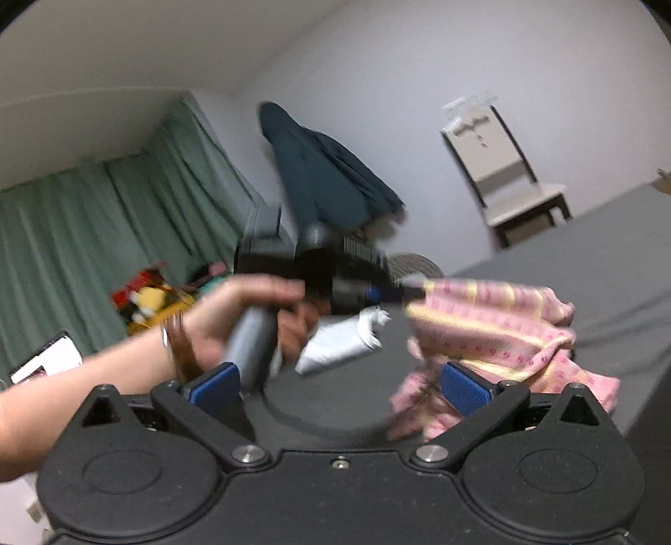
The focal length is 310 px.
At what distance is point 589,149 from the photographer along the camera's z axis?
123.4cm

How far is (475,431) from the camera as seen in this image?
63 millimetres

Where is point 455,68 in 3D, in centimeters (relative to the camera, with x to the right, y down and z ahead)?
(62.6, -126.5, 135.4)

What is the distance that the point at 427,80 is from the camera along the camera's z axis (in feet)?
4.693

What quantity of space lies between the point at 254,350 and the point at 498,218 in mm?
1297

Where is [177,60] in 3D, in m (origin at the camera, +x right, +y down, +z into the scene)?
(-0.907, -1.248, 1.146)

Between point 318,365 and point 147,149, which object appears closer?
point 318,365

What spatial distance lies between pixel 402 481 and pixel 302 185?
5.045 ft

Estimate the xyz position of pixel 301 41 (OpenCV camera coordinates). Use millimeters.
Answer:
(-280, -1599, 1506)

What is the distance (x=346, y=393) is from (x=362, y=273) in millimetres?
321

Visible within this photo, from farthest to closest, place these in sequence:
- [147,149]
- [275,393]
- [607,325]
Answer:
1. [147,149]
2. [275,393]
3. [607,325]

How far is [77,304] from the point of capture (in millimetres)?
1091

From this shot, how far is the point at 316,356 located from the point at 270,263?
440 millimetres

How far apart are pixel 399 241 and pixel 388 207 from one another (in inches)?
11.42

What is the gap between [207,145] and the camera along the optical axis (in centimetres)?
146.6

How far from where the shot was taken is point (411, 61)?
1.410m

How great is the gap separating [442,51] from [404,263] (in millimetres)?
1352

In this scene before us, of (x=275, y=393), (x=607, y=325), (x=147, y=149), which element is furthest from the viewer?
(x=147, y=149)

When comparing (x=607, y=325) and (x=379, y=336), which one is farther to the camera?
(x=379, y=336)

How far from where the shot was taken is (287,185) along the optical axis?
1493 mm

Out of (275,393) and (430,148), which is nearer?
(275,393)

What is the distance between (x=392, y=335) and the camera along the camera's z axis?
2.141ft

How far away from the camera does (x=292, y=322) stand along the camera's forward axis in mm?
281
